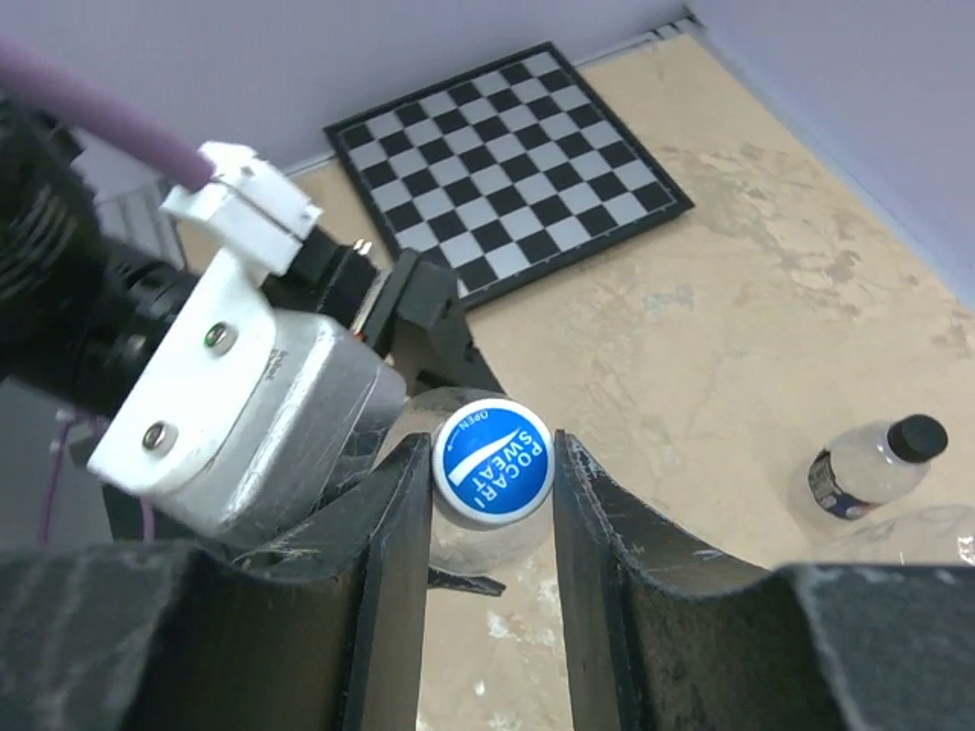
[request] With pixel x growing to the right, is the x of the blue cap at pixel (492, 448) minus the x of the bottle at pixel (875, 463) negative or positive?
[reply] negative
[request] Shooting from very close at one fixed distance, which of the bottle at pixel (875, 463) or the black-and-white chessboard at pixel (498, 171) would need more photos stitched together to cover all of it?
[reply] the black-and-white chessboard
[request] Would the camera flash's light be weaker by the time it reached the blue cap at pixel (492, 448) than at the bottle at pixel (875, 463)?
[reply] no
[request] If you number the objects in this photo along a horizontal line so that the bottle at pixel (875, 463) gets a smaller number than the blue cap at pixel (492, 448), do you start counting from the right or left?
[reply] right
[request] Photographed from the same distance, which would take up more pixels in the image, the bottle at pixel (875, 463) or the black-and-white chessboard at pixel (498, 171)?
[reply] the black-and-white chessboard
